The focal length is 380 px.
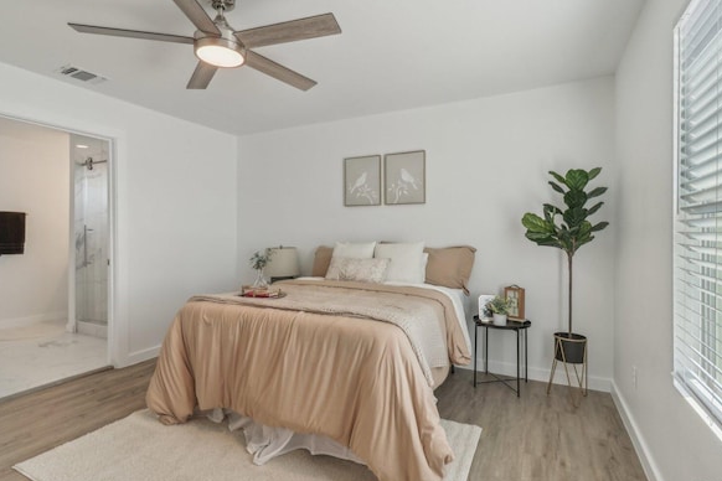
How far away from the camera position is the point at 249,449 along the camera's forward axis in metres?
2.19

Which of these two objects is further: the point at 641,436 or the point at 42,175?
the point at 42,175

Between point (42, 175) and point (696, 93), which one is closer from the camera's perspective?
point (696, 93)

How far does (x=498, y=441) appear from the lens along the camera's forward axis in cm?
234

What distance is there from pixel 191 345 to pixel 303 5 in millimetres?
2198

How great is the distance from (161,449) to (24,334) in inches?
157

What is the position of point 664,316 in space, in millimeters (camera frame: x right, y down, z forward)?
(1436, 361, 1829)

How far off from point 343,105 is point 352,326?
8.38ft

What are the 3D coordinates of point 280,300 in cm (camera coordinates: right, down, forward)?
(-53, 40, 250)

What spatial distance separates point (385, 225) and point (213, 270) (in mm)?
2270

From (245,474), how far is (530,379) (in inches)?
98.5

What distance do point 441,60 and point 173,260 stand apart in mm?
3390

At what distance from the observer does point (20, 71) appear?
113 inches

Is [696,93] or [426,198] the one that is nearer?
[696,93]

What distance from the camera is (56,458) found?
6.90 feet

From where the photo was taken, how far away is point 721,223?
129 cm

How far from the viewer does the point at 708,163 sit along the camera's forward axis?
4.52 ft

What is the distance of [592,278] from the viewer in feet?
10.4

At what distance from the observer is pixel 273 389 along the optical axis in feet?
6.96

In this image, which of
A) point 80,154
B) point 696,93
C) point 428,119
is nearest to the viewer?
point 696,93

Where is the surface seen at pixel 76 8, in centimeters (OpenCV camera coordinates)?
(-163, -133, 210)

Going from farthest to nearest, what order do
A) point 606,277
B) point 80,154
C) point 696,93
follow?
point 80,154 → point 606,277 → point 696,93

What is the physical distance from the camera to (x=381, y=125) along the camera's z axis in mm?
4058
